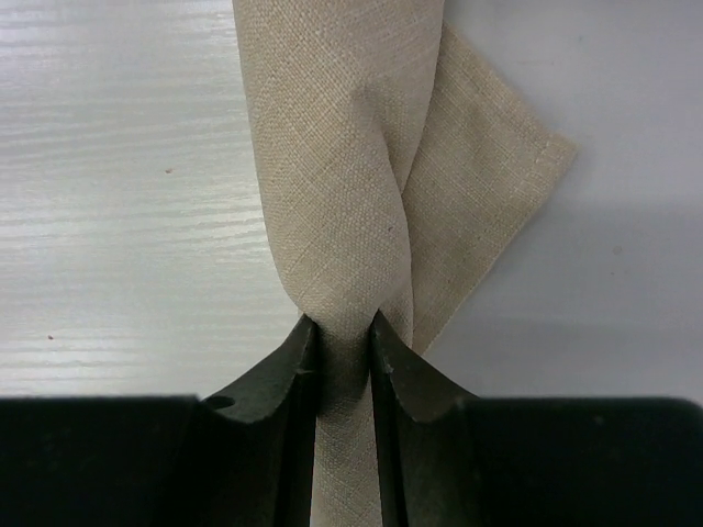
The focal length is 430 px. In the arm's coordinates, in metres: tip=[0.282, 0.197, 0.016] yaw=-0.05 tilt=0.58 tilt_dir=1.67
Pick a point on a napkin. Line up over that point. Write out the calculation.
Napkin: pixel (342, 165)
Spot straight below the gripper: (343, 324)
Error right in the picture ≈ 0.001 m
Error up in the picture ≈ 0.055 m
Picture right, in the arm's axes = (cos(yaw), sin(yaw)) = (cos(-0.05), sin(-0.05)) = (0.999, -0.050)
Picture up, in the arm's axes = (-sin(yaw), cos(yaw)) = (0.050, 0.999)
Move = error right * picture right + error up * picture up = 0.001 * (0.999, -0.050) + 0.055 * (0.050, 0.999) = (0.004, 0.055) m
New position = tip + move = (0.282, 0.197) + (0.004, 0.055) = (0.286, 0.252) m
Distance to move = sqrt(0.004^2 + 0.055^2) = 0.055 m
Lined up before moving (within 0.02 m)? 0.055 >= 0.02, so no
